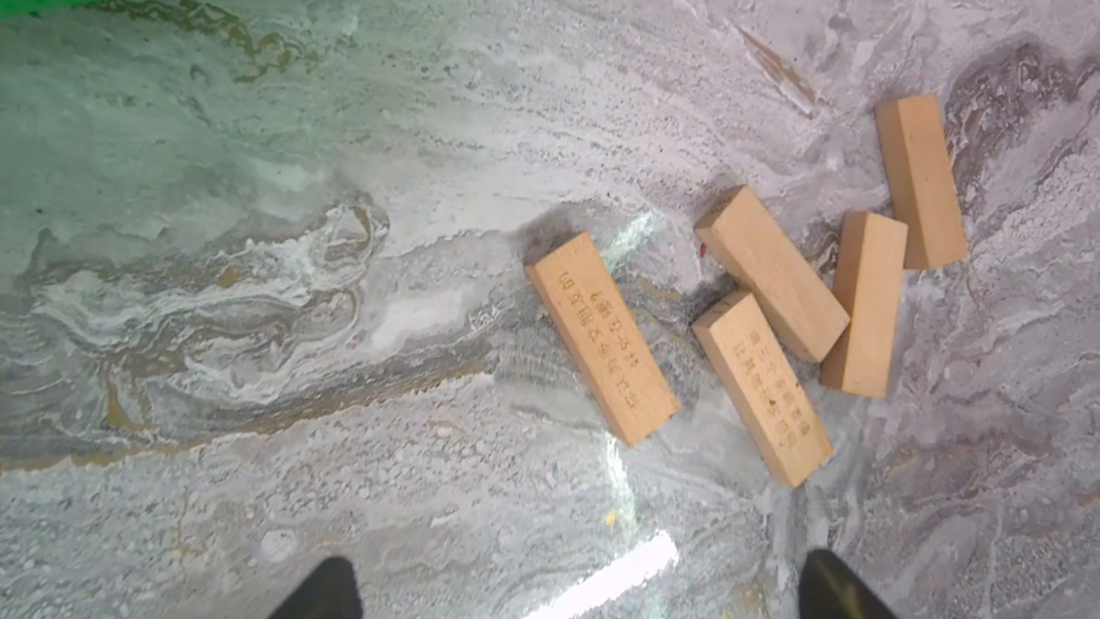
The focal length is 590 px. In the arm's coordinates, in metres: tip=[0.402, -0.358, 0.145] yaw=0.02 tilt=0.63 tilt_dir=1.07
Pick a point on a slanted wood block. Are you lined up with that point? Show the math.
Slanted wood block: at (872, 237)
Going straight down, the gripper lands at: (459, 415)
Offset right in the picture ≈ 0.179 m
Offset up in the picture ≈ 0.064 m
Picture right, in the arm's axes = (cos(yaw), sin(yaw)) = (cos(0.02), sin(0.02)) = (1.000, 0.020)
Picture up, in the arm's axes = (-sin(yaw), cos(yaw)) = (-0.020, 1.000)
Move = offset right × picture right + offset up × picture up = 0.179 × (1.000, 0.020) + 0.064 × (-0.020, 1.000) = (0.178, 0.068) m
New position = tip + move = (0.402, -0.358) + (0.178, 0.068) = (0.580, -0.290) m
Length of the move = √(0.178² + 0.068²) = 0.191 m
Lined up (within 0.02 m)? 0.191 ≥ 0.02, so no
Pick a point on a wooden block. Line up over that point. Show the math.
Wooden block: at (737, 335)
Going straight down, the gripper lands at: (459, 415)
Offset right in the picture ≈ 0.110 m
Offset up in the picture ≈ 0.026 m
Picture right, in the arm's axes = (cos(yaw), sin(yaw)) = (cos(0.02), sin(0.02)) = (1.000, 0.020)
Picture up, in the arm's axes = (-sin(yaw), cos(yaw)) = (-0.020, 1.000)
Move = offset right × picture right + offset up × picture up = 0.110 × (1.000, 0.020) + 0.026 × (-0.020, 1.000) = (0.109, 0.028) m
New position = tip + move = (0.402, -0.358) + (0.109, 0.028) = (0.511, -0.330) m
Length of the move = √(0.109² + 0.028²) = 0.113 m
Lined up before the move (within 0.02 m)? 0.113 ≥ 0.02, so no
